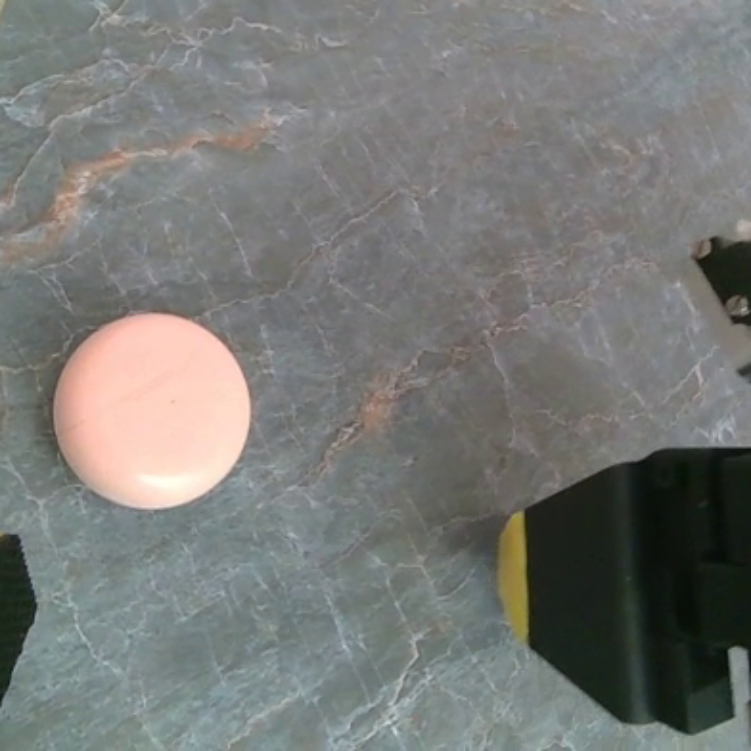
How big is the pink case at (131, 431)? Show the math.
Real span ≈ 4.8 cm
Opposite edges: (82, 481), (221, 343)
Span in pixels = √((221 - 82)² + (481 - 343)²) = 196 px
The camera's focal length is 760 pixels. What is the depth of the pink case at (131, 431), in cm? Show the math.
Depth = focal length × real span / span in pixels = 760 × 4.8 / 196 = 18.6 cm
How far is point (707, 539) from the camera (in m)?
0.168
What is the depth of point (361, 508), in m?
0.233
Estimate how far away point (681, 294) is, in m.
0.383
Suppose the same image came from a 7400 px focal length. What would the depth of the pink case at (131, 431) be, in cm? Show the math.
Depth = focal length × real span / span in pixels = 7400 × 4.8 / 196 = 181.2 cm
